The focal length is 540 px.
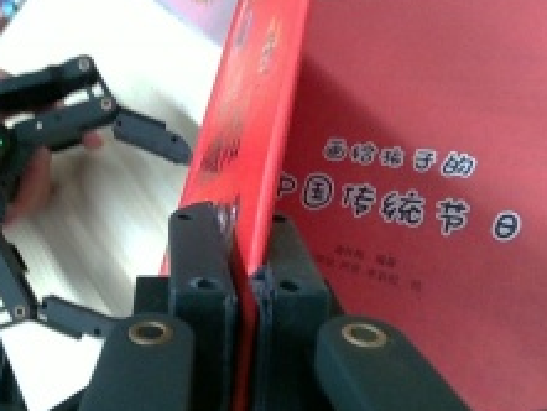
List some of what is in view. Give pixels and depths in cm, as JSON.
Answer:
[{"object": "red title page", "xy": [491, 219], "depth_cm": 19.6}]

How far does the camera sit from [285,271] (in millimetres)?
83

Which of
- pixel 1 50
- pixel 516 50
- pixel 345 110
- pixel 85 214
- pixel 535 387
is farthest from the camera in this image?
pixel 1 50

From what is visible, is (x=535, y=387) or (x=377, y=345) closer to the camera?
(x=377, y=345)

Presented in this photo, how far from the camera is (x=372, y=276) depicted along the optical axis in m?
0.21

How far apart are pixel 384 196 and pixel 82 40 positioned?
0.796 feet

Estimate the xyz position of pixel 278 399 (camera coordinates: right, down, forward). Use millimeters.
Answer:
(0, 28, 79)

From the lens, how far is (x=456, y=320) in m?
0.19

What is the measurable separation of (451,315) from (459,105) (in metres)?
0.08

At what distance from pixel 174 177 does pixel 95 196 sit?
0.06 meters

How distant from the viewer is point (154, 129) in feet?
0.81

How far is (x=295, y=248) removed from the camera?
9.1 cm

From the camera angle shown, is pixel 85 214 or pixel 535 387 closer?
pixel 535 387

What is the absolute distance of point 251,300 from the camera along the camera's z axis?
3.16 inches

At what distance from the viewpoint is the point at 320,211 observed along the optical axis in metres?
0.22

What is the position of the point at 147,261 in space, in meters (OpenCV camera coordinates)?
(-0.064, 0.028, 0.266)

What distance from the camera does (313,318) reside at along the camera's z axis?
7.7 centimetres

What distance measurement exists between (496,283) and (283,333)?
0.13m
